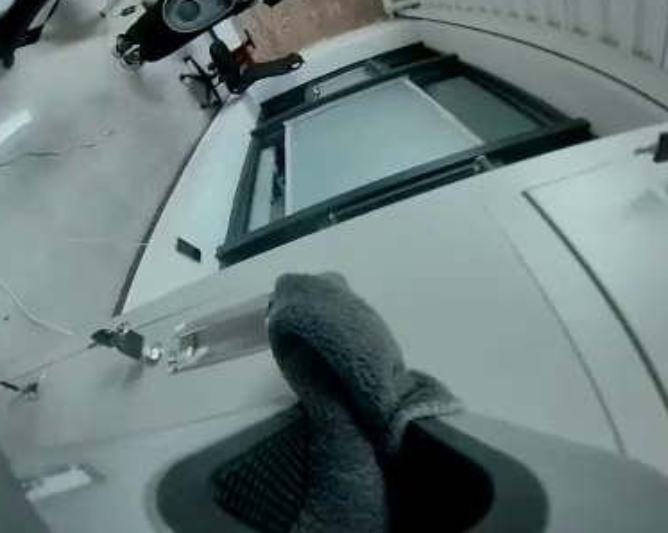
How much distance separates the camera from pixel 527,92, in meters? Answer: Roughly 1.44 metres.
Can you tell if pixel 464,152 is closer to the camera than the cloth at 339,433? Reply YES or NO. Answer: NO.
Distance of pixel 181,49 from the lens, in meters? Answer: Roughly 2.29 metres.
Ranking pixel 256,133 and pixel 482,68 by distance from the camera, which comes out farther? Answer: Pixel 256,133.
